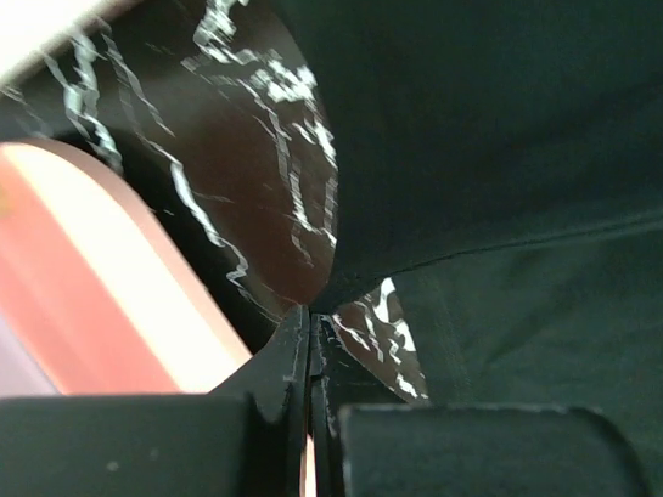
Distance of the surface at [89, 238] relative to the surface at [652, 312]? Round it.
0.27 m
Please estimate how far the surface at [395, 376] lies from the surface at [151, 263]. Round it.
0.19 m
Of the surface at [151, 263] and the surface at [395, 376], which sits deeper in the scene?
The surface at [151, 263]
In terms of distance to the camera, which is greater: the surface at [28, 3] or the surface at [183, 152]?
The surface at [183, 152]
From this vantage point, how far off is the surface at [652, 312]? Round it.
0.18 m
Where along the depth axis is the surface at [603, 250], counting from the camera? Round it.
0.18 m
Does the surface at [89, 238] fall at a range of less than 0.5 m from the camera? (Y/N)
Y
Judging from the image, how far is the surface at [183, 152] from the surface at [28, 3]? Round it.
0.13 m
